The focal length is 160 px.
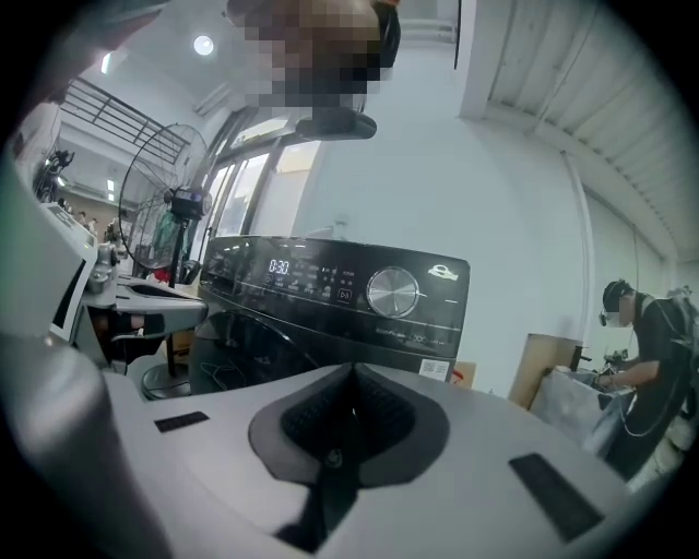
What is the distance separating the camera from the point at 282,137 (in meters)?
1.875

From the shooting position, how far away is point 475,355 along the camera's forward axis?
2.736ft

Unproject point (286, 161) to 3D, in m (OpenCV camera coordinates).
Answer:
(-0.903, -1.672, 1.874)

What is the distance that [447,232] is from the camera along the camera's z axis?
95.1 centimetres

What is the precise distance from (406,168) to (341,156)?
0.576 metres

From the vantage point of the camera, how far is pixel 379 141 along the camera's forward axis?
112.2cm

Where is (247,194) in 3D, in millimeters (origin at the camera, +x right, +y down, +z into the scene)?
(-1543, -1282, 2006)

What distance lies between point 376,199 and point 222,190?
2883 millimetres

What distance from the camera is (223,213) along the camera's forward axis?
214.5cm

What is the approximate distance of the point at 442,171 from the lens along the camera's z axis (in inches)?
38.21

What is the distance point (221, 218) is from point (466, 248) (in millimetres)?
3223

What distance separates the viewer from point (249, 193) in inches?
78.49

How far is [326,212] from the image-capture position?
1.204m

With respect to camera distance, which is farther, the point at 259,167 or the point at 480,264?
the point at 259,167

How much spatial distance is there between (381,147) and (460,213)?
82.4 centimetres

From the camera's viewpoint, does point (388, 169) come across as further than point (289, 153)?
No

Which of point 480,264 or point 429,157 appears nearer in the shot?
point 480,264

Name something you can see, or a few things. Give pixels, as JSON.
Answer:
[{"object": "person", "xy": [644, 360]}, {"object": "washer", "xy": [327, 328]}, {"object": "fan", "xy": [165, 174]}, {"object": "display", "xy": [279, 268]}]
